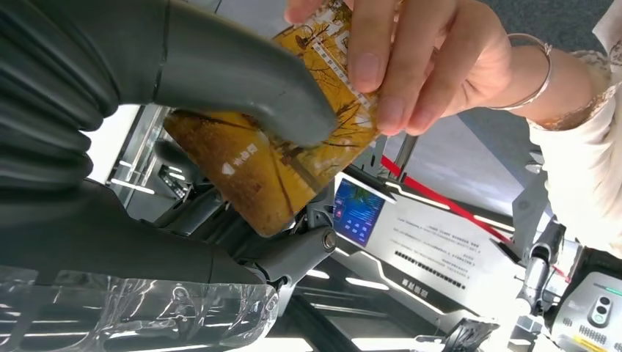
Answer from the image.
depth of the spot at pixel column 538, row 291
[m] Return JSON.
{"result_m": 1.58}
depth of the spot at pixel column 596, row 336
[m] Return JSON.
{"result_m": 1.30}
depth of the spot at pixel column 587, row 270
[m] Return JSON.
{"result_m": 1.38}
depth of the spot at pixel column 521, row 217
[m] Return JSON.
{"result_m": 2.73}
